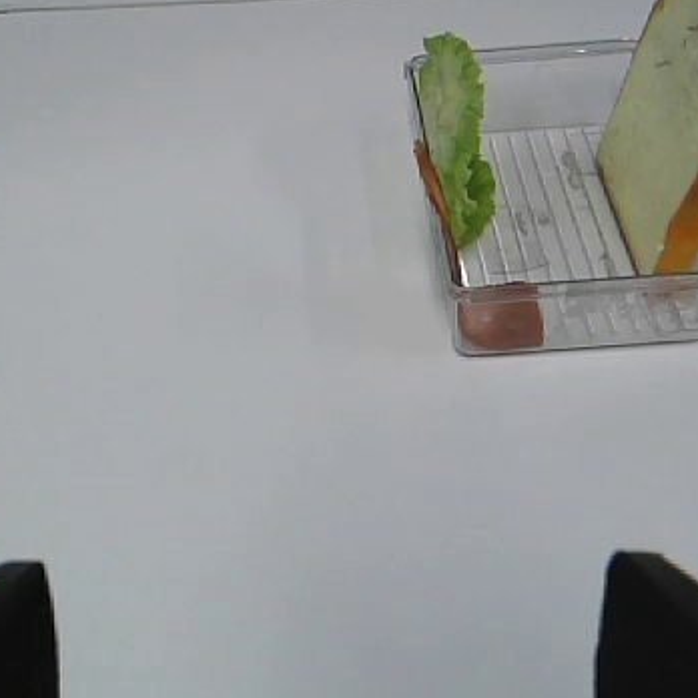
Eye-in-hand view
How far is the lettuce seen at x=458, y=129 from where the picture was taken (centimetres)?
48.3 cm
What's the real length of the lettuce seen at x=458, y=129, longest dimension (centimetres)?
10.6 cm
